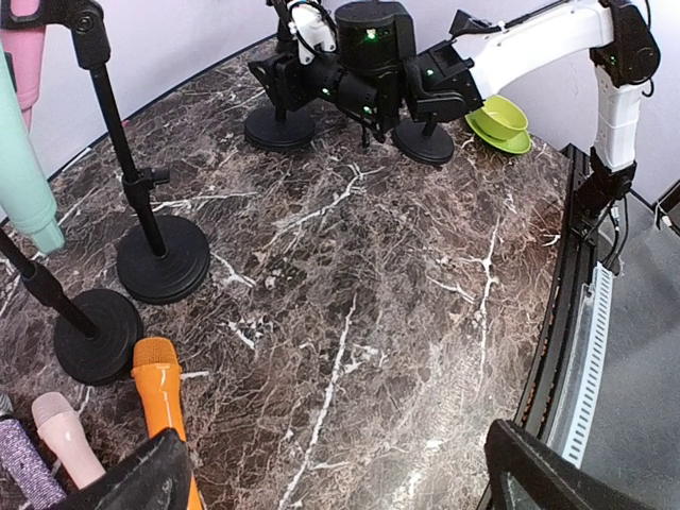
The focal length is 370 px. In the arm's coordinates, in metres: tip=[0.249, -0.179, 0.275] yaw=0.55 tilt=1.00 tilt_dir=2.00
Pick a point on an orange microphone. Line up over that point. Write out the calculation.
Orange microphone: at (156, 371)
Spot straight below the gripper: (290, 460)
Gap right in the image ≈ -0.127 m
Gap up in the image ≈ 0.068 m
Image right, in the arm's axes = (cos(yaw), sin(yaw)) = (cos(0.55), sin(0.55)) = (0.853, 0.523)
Image up, in the arm's axes = (-sin(yaw), cos(yaw)) = (-0.523, 0.853)
Move = gap right · image right + gap up · image up = -0.127 · (0.853, 0.523) + 0.068 · (-0.523, 0.853) = (-0.144, -0.008) m
Target = tip + move = (0.249, -0.179) + (-0.144, -0.008) = (0.105, -0.187) m
Distance to move = √((-0.144)² + (-0.008)²) = 0.144 m
Lined up before the move (within 0.02 m)? 0.144 ≥ 0.02, so no
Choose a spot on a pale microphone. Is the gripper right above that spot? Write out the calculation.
Pale microphone: at (57, 422)
Spot straight below the gripper: (290, 460)
Gap right in the image ≈ -0.223 m
Gap up in the image ≈ 0.003 m
Image right, in the arm's axes = (cos(yaw), sin(yaw)) = (cos(0.55), sin(0.55)) = (0.853, 0.523)
Image up, in the arm's axes = (-sin(yaw), cos(yaw)) = (-0.523, 0.853)
Move = gap right · image right + gap up · image up = -0.223 · (0.853, 0.523) + 0.003 · (-0.523, 0.853) = (-0.192, -0.114) m
Target = tip + move = (0.249, -0.179) + (-0.192, -0.114) = (0.057, -0.293) m
Distance to move = √((-0.192)² + (-0.114)²) = 0.223 m
Lined up (within 0.02 m)? 0.223 ≥ 0.02, so no
